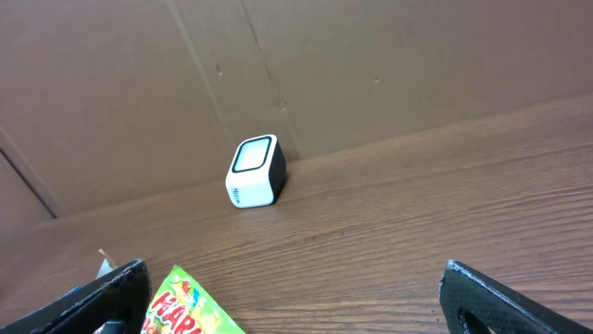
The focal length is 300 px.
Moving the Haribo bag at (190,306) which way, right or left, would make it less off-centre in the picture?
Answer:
right
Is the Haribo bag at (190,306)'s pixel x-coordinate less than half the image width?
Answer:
yes
